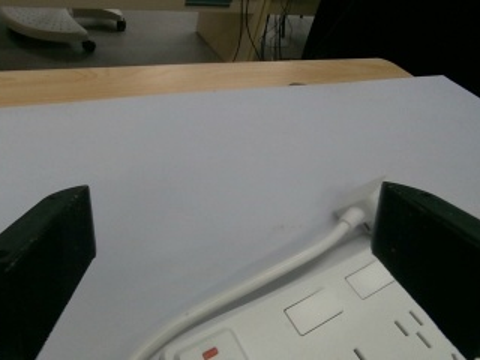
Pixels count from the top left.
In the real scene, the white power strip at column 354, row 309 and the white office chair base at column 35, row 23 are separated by 1712 mm, point to point.
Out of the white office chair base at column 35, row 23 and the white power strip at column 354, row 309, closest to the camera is the white power strip.
